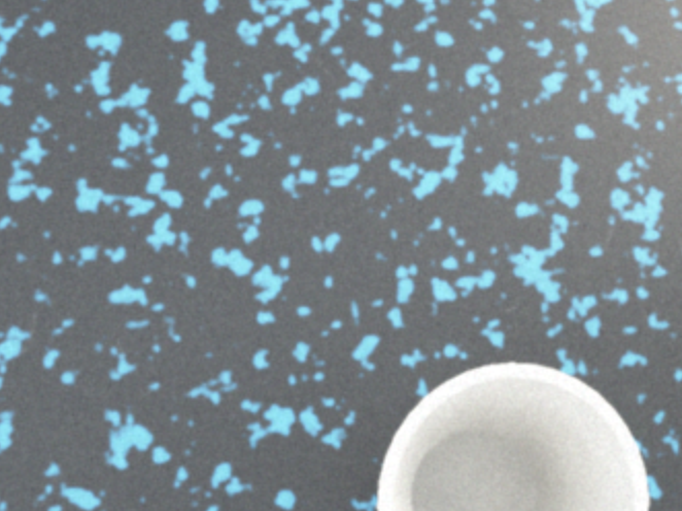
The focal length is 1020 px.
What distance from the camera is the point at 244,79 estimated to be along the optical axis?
13.88 inches

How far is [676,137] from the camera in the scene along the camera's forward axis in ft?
1.145

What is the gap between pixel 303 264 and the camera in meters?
0.339

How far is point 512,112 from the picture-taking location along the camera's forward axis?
0.351 metres

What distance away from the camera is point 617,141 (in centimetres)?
34.8

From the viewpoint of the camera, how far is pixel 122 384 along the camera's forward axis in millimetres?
331

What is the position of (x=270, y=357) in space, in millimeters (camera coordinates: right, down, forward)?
(-21, 32, 333)

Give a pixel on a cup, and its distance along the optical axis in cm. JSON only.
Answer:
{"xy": [514, 503], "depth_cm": 31.9}

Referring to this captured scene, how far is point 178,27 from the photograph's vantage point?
356 mm

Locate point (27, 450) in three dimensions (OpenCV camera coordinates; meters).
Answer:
(-0.092, 0.059, 0.328)

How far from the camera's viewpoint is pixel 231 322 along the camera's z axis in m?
0.335
